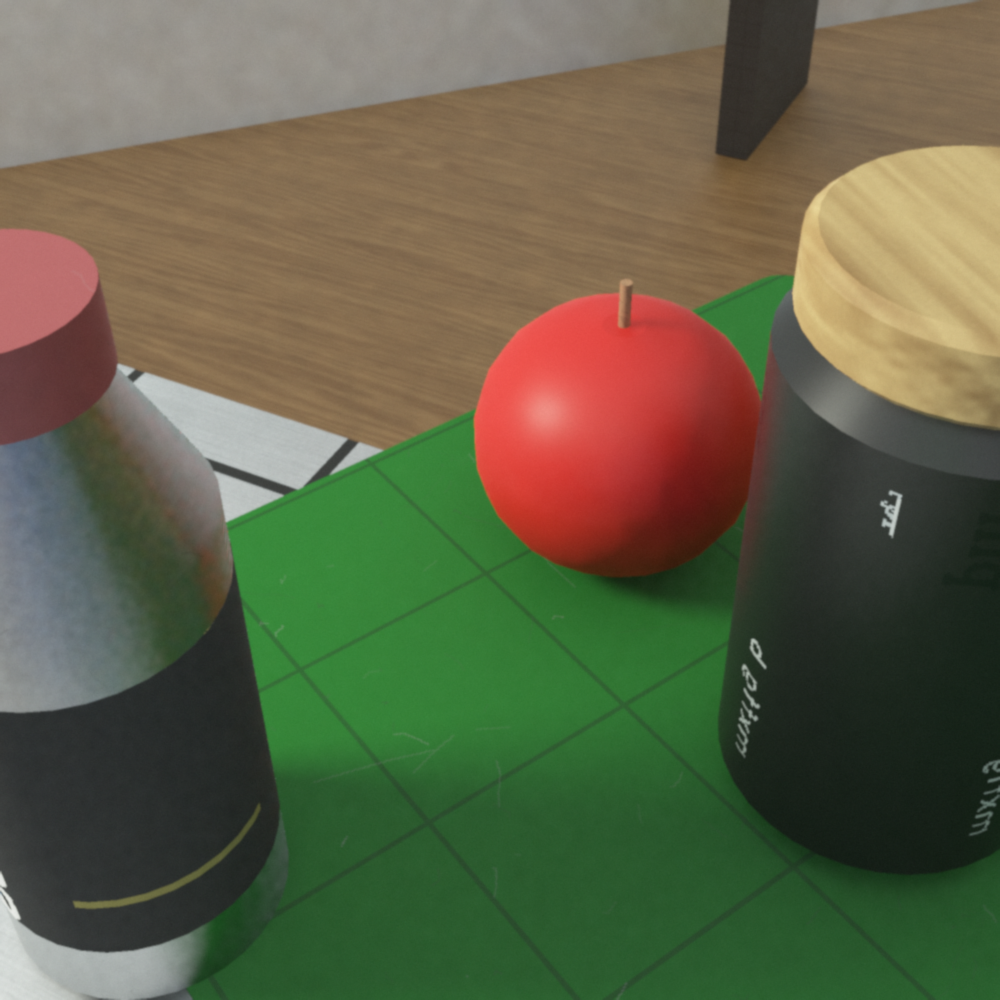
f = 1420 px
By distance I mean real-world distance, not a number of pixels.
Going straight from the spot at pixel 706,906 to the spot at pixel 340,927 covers 6.5 centimeters.
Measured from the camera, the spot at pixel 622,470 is 27.8 centimeters away.
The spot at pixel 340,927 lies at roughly 25.1 centimeters from the camera.
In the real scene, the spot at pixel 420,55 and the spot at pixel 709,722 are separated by 245.2 centimeters, point to point.
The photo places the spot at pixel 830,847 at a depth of 25.1 centimeters.
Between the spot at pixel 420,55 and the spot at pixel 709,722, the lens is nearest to the spot at pixel 709,722.
